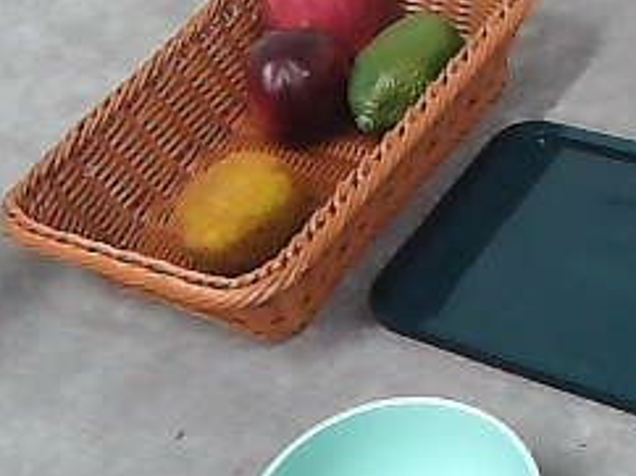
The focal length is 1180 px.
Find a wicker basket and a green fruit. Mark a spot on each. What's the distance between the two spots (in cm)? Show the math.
Wicker basket: pixel (93, 206), depth ≈ 66.0 cm
Green fruit: pixel (413, 48), depth ≈ 64.3 cm
Difference in the image plane ≈ 19.7 cm
Depth difference = 66.0 - 64.3 = 1.7 cm
Straight-line distance = sqrt(difference in the image plane^2 + depth difference^2) = sqrt(19.7^2 + 1.7^2) = 19.8 cm
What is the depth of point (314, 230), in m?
0.567
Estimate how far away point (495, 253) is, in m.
0.610
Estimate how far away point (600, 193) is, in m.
0.623
